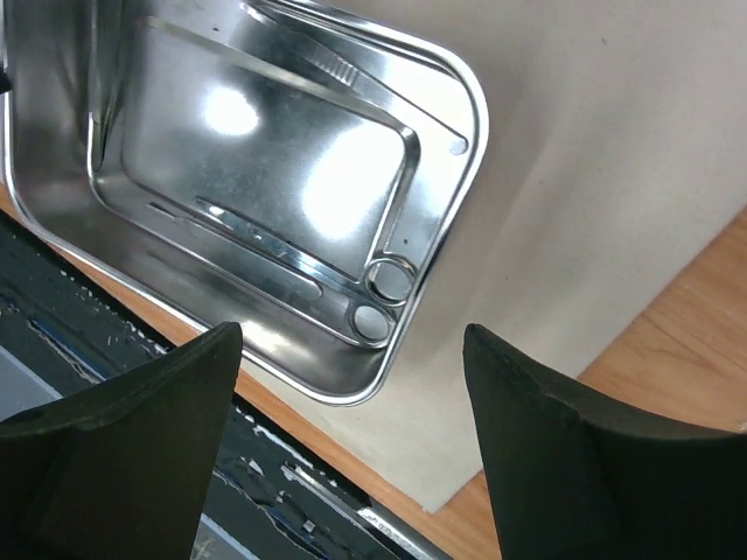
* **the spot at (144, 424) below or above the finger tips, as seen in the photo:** below
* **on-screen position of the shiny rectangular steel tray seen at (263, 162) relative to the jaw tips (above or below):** above
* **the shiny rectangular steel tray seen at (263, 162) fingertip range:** 13 centimeters
